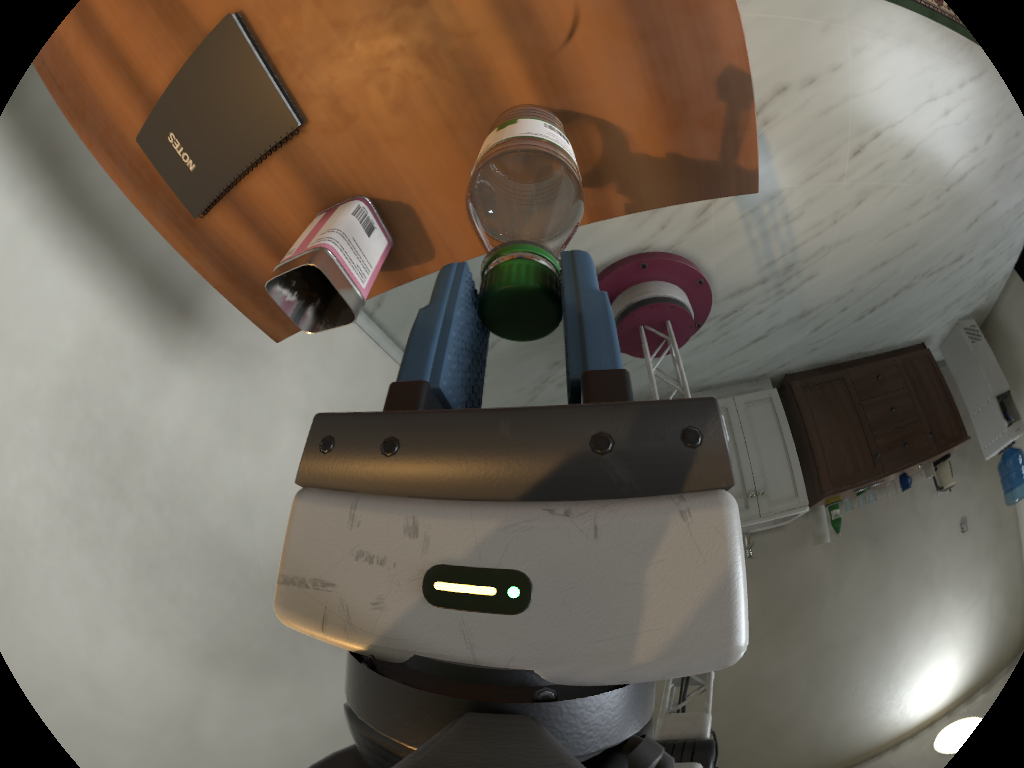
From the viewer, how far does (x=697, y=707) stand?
1.177m

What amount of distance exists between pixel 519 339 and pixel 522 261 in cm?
3.0

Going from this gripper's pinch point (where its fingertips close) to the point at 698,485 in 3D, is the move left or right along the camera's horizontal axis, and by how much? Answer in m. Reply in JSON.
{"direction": "right", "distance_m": 0.030}

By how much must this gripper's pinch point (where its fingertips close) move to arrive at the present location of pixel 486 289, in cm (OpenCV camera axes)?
(-1.2, 0.1, -1.2)

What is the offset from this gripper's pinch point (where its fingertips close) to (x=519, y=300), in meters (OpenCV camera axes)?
(-0.001, 0.005, -0.012)

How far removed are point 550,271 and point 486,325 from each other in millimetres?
30

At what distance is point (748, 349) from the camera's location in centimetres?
153.3

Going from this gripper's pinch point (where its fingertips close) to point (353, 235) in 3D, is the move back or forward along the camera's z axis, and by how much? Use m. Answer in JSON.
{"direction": "forward", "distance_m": 0.142}

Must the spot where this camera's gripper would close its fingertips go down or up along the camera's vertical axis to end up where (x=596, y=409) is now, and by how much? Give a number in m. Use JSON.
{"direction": "down", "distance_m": 0.038}

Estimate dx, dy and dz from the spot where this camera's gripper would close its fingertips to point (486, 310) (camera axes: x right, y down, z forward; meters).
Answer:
(-0.012, 0.007, -0.007)

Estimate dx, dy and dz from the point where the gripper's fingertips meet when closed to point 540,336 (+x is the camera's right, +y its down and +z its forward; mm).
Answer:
(7, 15, 2)

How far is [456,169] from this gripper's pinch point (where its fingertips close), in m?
0.220

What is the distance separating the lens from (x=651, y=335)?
1.290 meters

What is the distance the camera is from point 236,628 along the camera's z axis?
616mm

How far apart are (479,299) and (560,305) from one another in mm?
28

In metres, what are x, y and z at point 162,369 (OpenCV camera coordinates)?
(-0.963, -0.040, 0.613)

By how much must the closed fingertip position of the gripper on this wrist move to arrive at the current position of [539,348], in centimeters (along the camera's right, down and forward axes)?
(12.8, -13.6, 152.5)

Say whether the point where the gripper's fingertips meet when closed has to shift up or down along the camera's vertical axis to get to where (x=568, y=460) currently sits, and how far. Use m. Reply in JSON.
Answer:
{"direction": "down", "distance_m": 0.047}

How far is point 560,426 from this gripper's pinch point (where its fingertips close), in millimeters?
74

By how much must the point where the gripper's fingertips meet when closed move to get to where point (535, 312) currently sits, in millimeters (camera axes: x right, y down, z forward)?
(5, 8, -8)
